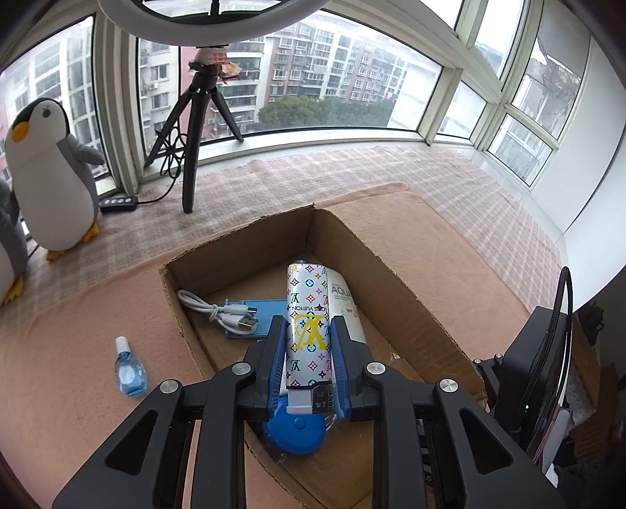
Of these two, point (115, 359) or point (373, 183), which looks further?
point (373, 183)

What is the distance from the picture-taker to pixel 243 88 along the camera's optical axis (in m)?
0.337

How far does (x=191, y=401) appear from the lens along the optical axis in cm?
6.4

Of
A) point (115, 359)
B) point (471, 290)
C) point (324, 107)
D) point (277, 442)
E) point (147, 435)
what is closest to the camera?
point (147, 435)

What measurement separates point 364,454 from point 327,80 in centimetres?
60.7

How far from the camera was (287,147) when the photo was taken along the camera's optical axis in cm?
45.0

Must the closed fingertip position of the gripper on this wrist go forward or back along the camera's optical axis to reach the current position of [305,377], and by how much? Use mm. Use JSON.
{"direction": "back", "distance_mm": 27}

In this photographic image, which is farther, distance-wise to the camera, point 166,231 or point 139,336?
point 166,231

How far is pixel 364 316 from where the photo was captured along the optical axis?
239 mm

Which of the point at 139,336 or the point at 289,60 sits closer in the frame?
the point at 139,336

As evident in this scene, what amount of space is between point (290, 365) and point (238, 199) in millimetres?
272

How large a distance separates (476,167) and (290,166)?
0.837 metres

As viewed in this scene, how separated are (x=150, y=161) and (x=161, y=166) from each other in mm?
23

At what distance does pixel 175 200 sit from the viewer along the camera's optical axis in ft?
0.981

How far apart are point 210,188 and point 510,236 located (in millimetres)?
688

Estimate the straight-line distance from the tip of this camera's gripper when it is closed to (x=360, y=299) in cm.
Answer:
12.1

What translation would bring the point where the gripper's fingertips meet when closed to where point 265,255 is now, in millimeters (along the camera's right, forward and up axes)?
(-42, 108, 39)

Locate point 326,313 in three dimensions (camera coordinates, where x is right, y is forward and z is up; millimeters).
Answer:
(9, 121, -28)

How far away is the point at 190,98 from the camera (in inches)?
9.07

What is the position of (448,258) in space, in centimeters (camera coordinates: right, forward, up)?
(21.8, 33.2, 0.3)

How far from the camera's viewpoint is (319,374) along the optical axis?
0.105 meters

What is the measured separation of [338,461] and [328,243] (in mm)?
209

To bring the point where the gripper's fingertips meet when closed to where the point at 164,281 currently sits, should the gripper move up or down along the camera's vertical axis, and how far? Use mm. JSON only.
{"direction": "up", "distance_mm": 19}

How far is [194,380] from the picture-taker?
0.556 feet

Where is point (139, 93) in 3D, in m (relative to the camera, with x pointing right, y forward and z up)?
(-0.252, 0.227, 0.249)

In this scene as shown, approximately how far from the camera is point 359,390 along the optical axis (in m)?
0.072

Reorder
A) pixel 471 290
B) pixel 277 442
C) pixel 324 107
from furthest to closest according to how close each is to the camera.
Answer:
1. pixel 324 107
2. pixel 471 290
3. pixel 277 442
